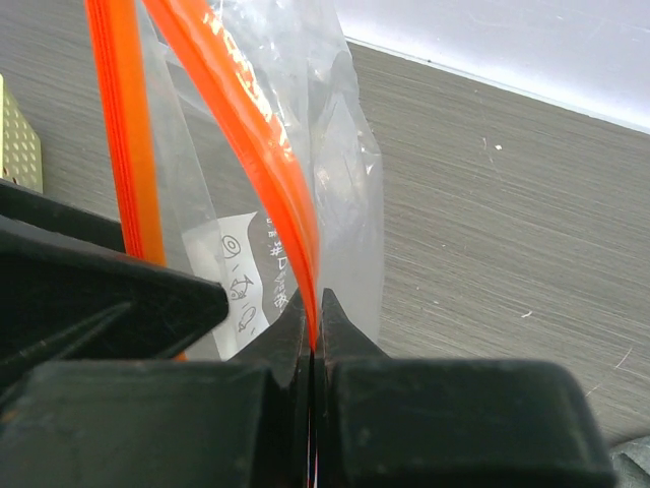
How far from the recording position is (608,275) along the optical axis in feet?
1.334

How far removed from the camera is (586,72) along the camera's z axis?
508 millimetres

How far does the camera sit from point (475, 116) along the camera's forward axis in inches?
19.85

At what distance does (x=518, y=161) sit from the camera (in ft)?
1.550

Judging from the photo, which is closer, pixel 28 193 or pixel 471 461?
pixel 471 461

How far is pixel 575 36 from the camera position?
1.571 feet

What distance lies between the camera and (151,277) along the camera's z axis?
0.109m

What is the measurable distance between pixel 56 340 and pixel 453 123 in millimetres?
496

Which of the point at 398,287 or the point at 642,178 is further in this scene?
the point at 642,178

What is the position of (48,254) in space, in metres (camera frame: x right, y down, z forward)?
(-0.059, 0.001, 0.085)

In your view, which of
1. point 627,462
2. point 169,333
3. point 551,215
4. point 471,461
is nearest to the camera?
point 471,461

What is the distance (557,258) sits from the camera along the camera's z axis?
0.412 m

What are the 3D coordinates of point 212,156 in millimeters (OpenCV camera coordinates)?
(-121, -105, 453)

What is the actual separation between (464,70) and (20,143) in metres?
0.542

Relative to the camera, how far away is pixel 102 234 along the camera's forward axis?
150 mm

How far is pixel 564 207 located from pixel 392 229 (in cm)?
20.2

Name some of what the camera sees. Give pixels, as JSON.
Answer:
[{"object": "smooth orange plastic zipper", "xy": [122, 122]}]

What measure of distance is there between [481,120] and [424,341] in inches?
11.93
